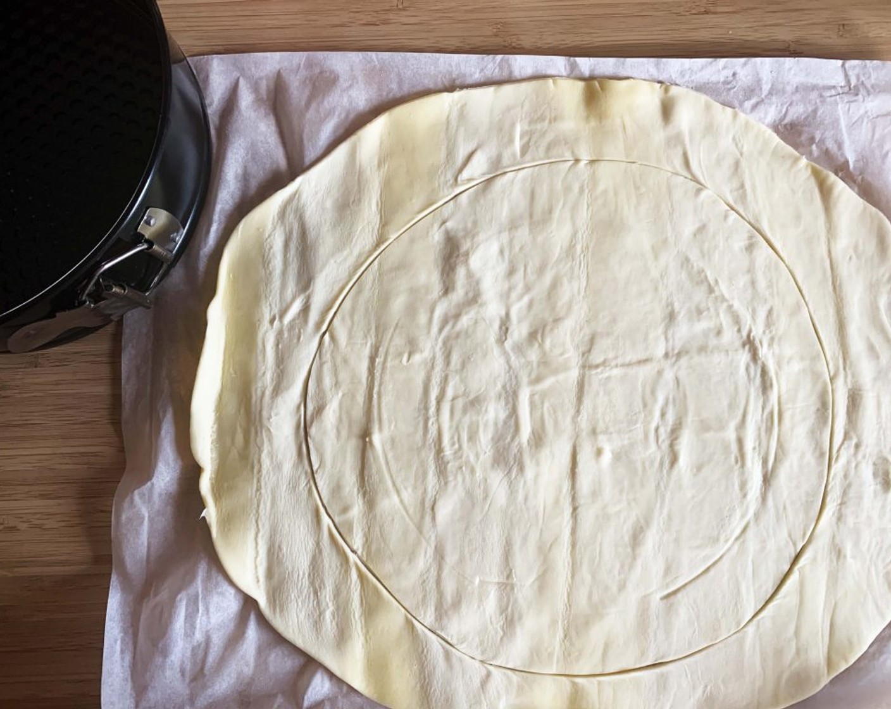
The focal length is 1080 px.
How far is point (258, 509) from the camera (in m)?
0.453
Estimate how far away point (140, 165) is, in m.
0.429
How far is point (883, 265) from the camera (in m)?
0.457
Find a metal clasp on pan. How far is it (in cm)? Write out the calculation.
Pixel: (109, 290)
Endpoints: (11, 351), (181, 226)
Size in the image = √((181 - 11)² + (351 - 226)²) = 211 px
Physical size ≈ 8.5 cm
Distance = focal length · physical size / size in the image = 1080 · 8.5 / 211 = 43.5 cm
